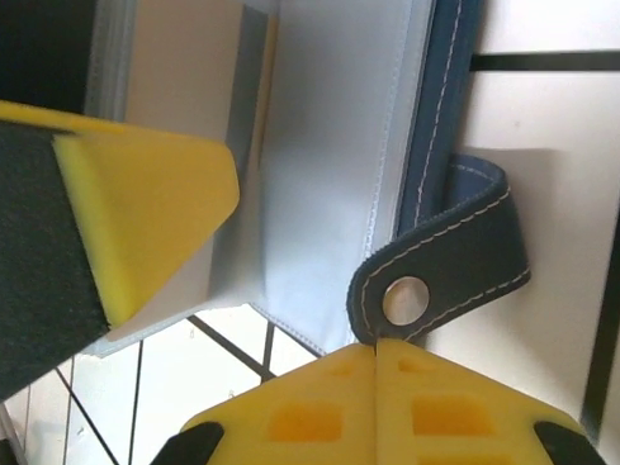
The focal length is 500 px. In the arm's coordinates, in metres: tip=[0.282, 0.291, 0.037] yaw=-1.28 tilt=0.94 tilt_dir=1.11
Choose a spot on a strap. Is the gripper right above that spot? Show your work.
Strap: pixel (465, 252)
Where the gripper would land: (458, 349)
Gap right in the picture ≈ 0.011 m
Gap up in the picture ≈ 0.021 m
Picture right, in the arm's axes = (cos(yaw), sin(yaw)) = (cos(-1.28), sin(-1.28)) = (0.287, -0.958)
Picture up, in the arm's axes = (-sin(yaw), cos(yaw)) = (0.958, 0.287)
Move = gap right × picture right + gap up × picture up = 0.011 × (0.287, -0.958) + 0.021 × (0.958, 0.287) = (0.023, -0.005) m
Target = tip + move = (0.282, 0.291) + (0.023, -0.005) = (0.305, 0.286) m
Length of the move = √(0.023² + (-0.005)²) = 0.024 m
Lined up (within 0.02 m)? 0.024 ≥ 0.02, so no
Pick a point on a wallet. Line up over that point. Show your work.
Wallet: pixel (331, 84)
Where the gripper would land: (458, 349)
Gap right in the picture ≈ -0.031 m
Gap up in the picture ≈ 0.067 m
Picture right, in the arm's axes = (cos(yaw), sin(yaw)) = (cos(-1.28), sin(-1.28)) = (0.287, -0.958)
Picture up, in the arm's axes = (-sin(yaw), cos(yaw)) = (0.958, 0.287)
Move = gap right × picture right + gap up × picture up = -0.031 × (0.287, -0.958) + 0.067 × (0.958, 0.287) = (0.055, 0.049) m
Target = tip + move = (0.282, 0.291) + (0.055, 0.049) = (0.337, 0.340) m
Length of the move = √(0.055² + 0.049²) = 0.074 m
Lined up before the move (within 0.02 m)? 0.074 ≥ 0.02, so no
